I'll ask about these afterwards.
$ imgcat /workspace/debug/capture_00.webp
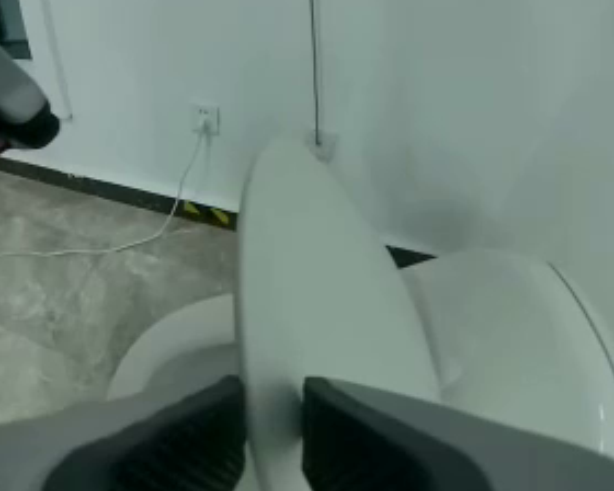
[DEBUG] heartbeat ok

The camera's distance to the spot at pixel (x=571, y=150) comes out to 0.800 metres.
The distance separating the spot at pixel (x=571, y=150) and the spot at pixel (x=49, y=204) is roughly 1.823 metres.
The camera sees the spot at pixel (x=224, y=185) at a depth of 1.077 metres.
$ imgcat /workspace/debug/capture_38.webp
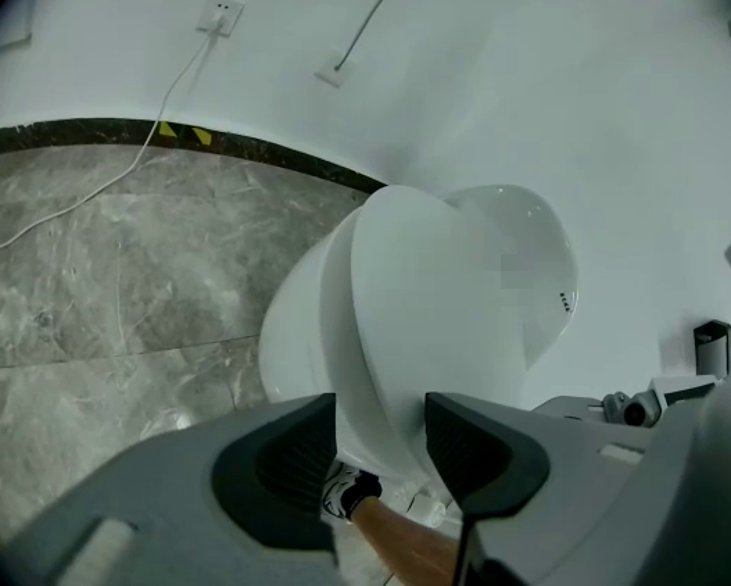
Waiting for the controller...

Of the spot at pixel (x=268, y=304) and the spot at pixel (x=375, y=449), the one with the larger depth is the spot at pixel (x=268, y=304).
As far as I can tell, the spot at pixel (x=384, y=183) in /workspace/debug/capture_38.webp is 0.995 metres from the camera.
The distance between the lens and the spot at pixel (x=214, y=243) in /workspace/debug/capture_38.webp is 0.499 metres.
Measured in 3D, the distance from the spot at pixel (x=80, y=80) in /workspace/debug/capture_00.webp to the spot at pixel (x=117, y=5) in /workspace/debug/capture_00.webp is 0.304 metres.
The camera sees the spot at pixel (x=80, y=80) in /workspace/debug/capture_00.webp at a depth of 0.846 metres.
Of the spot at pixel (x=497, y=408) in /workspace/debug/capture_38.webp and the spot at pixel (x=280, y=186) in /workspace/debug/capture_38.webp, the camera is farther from the spot at pixel (x=280, y=186) in /workspace/debug/capture_38.webp.
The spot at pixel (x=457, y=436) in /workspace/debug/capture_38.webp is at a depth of 0.067 metres.
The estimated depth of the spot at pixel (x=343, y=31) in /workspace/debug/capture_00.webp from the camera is 0.693 metres.
